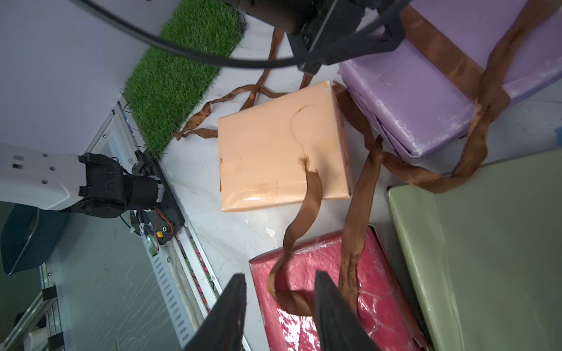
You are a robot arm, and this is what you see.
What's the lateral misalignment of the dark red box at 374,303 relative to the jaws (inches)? right by 3.2
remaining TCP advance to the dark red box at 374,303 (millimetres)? 42
